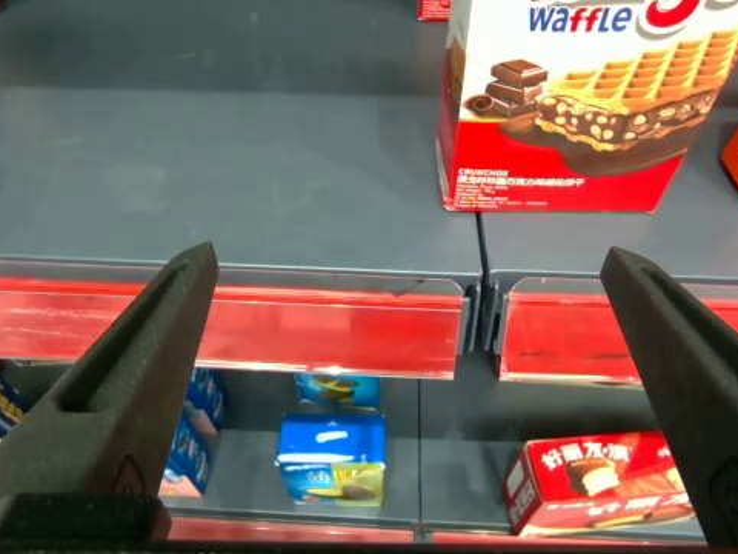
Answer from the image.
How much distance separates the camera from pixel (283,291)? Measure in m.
0.202 m.
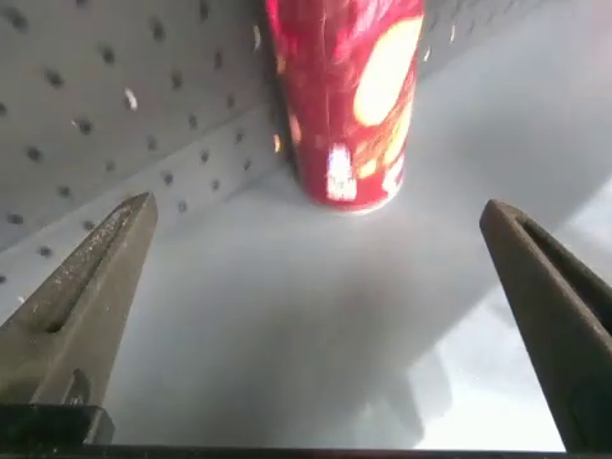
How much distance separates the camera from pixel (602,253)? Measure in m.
0.231 m.
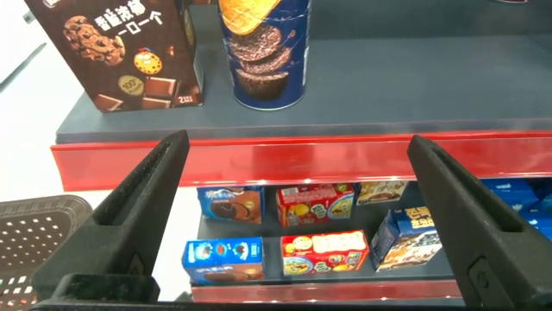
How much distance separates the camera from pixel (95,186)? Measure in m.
0.202 m.
